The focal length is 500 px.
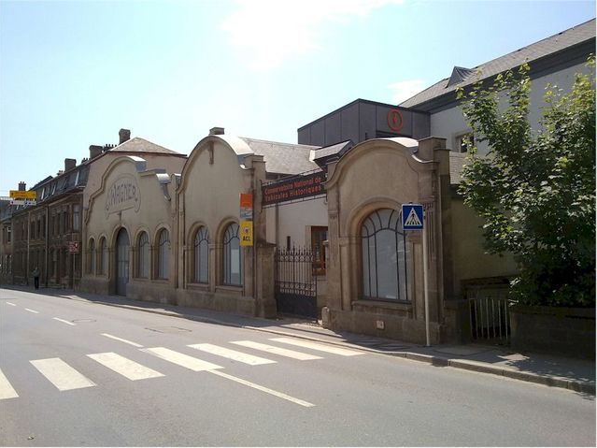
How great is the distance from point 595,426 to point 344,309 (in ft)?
26.8

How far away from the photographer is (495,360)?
8.89 meters

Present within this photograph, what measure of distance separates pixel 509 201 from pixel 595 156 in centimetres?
170

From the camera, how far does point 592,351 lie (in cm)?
852

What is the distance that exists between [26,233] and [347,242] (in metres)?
48.8

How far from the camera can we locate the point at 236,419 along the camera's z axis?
5613 mm

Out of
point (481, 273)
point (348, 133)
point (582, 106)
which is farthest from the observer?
point (348, 133)

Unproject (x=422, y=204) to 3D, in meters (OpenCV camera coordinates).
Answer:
(2.77, -0.44, 11.15)

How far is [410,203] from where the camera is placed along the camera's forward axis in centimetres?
1139

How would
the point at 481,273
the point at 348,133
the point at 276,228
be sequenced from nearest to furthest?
the point at 481,273 → the point at 276,228 → the point at 348,133

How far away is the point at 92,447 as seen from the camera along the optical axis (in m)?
4.79

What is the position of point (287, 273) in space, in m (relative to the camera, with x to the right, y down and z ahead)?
(-0.41, 1.83, 18.47)

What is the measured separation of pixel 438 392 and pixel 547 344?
3.49m

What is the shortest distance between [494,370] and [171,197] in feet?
57.7

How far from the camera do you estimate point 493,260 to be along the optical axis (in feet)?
39.9

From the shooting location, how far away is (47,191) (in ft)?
158

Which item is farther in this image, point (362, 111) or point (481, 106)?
point (362, 111)

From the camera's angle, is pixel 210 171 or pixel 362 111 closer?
pixel 210 171

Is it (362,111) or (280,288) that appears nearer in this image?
(280,288)

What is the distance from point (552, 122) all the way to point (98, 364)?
9.83m

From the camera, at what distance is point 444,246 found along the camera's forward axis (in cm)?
1097

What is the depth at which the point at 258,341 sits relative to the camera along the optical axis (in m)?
11.9

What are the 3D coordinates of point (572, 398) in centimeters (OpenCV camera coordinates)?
(363, 232, 665)
